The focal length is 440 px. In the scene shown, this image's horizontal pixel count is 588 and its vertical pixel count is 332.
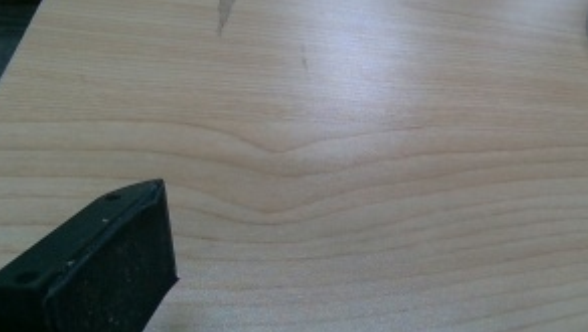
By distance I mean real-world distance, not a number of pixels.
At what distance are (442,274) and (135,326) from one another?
85 millimetres

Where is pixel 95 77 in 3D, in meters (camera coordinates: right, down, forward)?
(-0.070, -0.031, 0.164)

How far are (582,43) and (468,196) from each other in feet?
0.48

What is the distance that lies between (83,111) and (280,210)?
7.5 cm

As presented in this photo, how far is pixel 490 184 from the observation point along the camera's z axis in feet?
0.49

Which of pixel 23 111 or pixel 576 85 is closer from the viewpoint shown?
pixel 23 111

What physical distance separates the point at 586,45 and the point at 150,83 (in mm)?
220

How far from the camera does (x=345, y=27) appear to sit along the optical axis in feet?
0.67

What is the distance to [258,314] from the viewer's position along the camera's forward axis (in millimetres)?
112

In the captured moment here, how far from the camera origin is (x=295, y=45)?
0.19 m

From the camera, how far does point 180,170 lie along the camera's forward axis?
14.0cm

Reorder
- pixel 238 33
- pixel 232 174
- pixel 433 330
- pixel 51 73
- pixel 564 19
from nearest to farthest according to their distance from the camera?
pixel 433 330, pixel 232 174, pixel 51 73, pixel 238 33, pixel 564 19

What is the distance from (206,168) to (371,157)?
2.20 inches

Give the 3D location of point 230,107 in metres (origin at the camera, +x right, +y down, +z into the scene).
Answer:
(-0.022, -0.021, 0.161)

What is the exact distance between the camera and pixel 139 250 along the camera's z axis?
77 mm

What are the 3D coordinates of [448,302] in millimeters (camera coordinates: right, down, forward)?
(44, 39, 118)

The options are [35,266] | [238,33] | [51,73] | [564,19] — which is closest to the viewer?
[35,266]

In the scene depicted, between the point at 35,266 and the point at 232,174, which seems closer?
the point at 35,266

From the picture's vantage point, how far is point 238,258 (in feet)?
0.40

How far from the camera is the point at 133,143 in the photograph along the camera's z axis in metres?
0.14

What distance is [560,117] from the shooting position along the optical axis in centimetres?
18.0

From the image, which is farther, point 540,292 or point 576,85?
point 576,85

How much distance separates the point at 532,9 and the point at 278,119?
181mm
